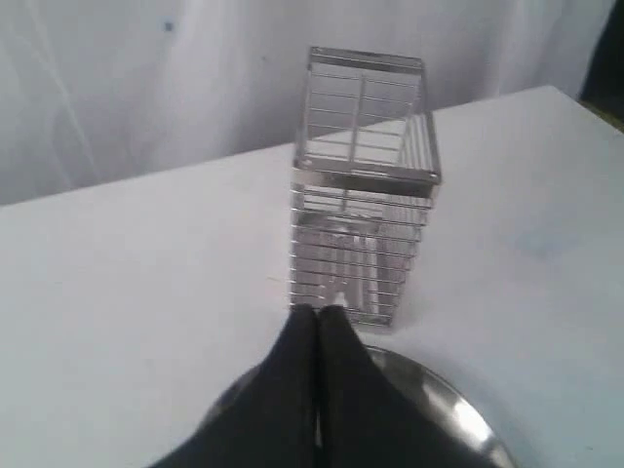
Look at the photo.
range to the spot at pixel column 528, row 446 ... 399 mm.
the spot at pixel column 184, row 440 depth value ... 401 mm.
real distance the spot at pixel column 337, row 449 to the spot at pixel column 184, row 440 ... 388 mm.
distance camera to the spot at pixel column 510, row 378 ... 448 mm.
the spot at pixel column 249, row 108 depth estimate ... 723 mm.
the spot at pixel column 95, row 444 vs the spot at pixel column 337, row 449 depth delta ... 333 mm.
